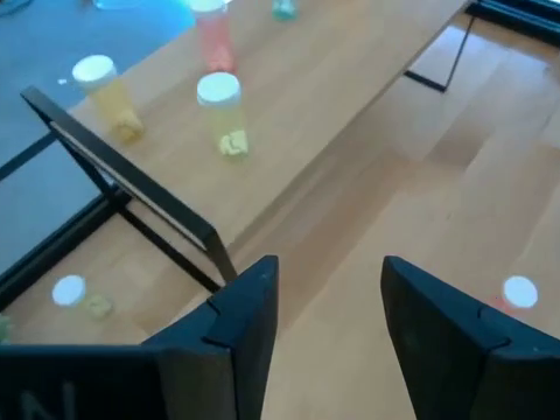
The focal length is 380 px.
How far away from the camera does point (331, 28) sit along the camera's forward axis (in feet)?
1.182

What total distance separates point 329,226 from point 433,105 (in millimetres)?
239

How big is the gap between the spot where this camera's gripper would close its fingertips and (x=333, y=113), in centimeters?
21.8

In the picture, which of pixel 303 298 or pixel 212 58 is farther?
pixel 303 298

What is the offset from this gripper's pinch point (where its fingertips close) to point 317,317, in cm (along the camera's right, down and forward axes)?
(2.3, 8.5, 25.8)

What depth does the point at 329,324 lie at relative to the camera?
36.2cm

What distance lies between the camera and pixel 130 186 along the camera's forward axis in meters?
0.254

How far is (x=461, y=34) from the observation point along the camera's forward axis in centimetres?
58.6

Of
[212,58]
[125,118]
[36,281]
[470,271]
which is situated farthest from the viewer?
[36,281]

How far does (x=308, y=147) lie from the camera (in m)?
0.286

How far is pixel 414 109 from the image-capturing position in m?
0.506

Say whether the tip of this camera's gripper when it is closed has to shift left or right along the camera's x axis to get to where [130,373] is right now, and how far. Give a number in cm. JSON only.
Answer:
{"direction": "left", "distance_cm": 2.8}

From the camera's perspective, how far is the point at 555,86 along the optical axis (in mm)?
510

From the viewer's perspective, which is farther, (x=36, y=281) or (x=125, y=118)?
(x=36, y=281)

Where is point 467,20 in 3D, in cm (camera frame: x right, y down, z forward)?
(30.9, -31.2, 60.9)

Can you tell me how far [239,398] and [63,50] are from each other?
99.33 inches

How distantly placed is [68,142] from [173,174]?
3.79 inches

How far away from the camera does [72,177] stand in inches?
61.75

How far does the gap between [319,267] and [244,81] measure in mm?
198

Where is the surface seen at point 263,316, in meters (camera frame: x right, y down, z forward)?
(-0.004, 0.023, 0.083)

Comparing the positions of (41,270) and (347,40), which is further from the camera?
(41,270)

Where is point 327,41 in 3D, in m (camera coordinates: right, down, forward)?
(0.044, -0.157, 0.350)

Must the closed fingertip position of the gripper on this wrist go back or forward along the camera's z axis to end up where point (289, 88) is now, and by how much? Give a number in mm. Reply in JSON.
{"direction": "forward", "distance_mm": 213}

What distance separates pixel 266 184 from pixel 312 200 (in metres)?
0.177

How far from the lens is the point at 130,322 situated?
1.259 feet

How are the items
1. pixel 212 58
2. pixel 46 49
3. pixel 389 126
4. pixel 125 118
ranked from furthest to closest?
1. pixel 46 49
2. pixel 389 126
3. pixel 212 58
4. pixel 125 118

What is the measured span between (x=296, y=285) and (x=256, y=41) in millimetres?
242
